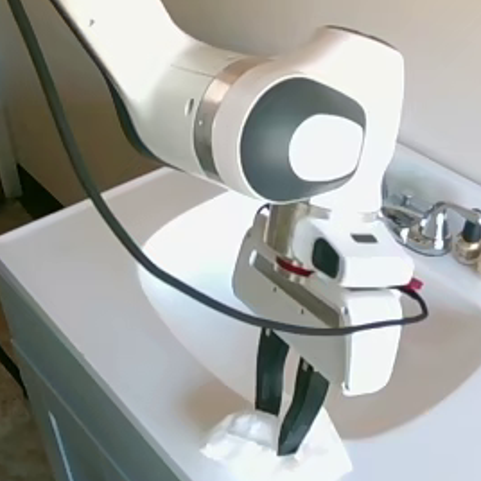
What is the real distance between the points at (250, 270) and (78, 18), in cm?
27.5
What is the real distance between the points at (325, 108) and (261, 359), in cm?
27.0
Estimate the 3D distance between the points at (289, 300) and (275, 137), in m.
0.184
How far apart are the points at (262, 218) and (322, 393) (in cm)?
16.8
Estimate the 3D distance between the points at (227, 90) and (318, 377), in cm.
24.4
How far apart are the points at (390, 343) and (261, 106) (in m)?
0.199
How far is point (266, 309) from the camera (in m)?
0.599
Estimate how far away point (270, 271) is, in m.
0.603
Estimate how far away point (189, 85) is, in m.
0.472
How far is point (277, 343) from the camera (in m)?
0.604
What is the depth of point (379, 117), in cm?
51.3
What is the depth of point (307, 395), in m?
0.558
